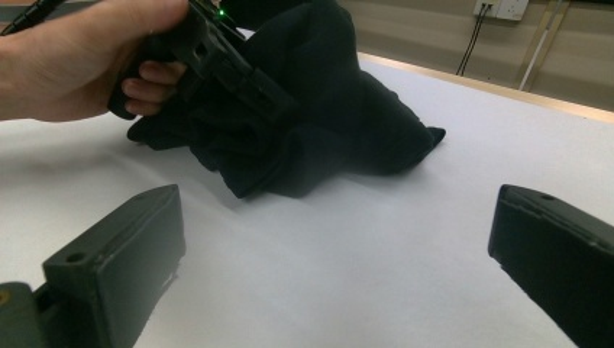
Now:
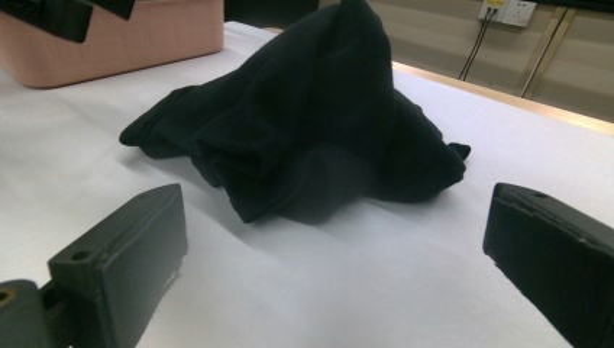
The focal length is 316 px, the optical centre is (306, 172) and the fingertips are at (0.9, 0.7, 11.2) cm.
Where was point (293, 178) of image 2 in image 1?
[277, 157]
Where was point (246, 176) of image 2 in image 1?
[240, 154]
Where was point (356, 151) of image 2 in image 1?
[332, 131]
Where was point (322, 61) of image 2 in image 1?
[293, 52]
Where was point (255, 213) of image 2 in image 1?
[246, 189]
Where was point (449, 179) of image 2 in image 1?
[419, 153]
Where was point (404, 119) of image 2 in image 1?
[373, 99]
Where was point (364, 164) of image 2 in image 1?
[339, 143]
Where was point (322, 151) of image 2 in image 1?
[300, 130]
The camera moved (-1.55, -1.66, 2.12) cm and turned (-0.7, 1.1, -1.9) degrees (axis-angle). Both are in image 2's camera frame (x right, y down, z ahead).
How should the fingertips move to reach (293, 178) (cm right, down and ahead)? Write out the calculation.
Match in image 1: (277, 157)
Lens distortion: small
Corrected for the turn = (277, 157) rotated by (0.7, -1.1, 1.9) degrees = (271, 152)
Shift in y = 152 − 178 = -26 px
Pixels from centre = 152 − 172 = -20 px
Depth = (focal length × move down − pixels from centre × move ahead) / shift = (316 × (-1.66) − (-20) × 2.12) / (-26) = (-524.56 − (-42.4)) / (-26) = -482.16 / (-26) = 18.5 cm
Right of the camera = (x − centre x) × depth / focal length = (293 − 306) × 18.5 / 316 = -0.8 cm
Down from the camera = (y − centre y) × depth / focal length = (178 − 172) × 18.5 / 316 = 0.4 cm
From the fingertips = (right, down, depth) − fingertips = (-0.8, 0.4, 18.5) − (0.9, 0.7, 11.2) = (-1.7, -0.3, 7.3) cm
Between the fingers? no
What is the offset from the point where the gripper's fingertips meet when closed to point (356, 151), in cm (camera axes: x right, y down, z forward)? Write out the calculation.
Match in image 1: (332, 131)
Lens distortion: small
Corrected for the turn = (332, 131) rotated by (0.7, -1.1, 1.9) degrees = (327, 128)
Shift in x = 327 − 356 = -29 px
Pixels from centre = 327 − 306 = 21 px
Depth = (focal length × move right − pixels from centre × move ahead) / shift = (316 × (-1.55) − 21 × 2.12) / (-29) = (-489.8 − 44.52) / (-29) = -534.32 / (-29) = 18.4 cm
Right of the camera = (x − centre x) × depth / focal length = (356 − 306) × 18.4 / 316 = 2.9 cm
Down from the camera = (y − centre y) × depth / focal length = (151 − 172) × 18.4 / 316 = -1.2 cm
From the fingertips = (right, down, depth) − fingertips = (2.9, -1.2, 18.4) − (0.9, 0.7, 11.2) = (2.0, -1.9, 7.2) cm
Between the fingers? no
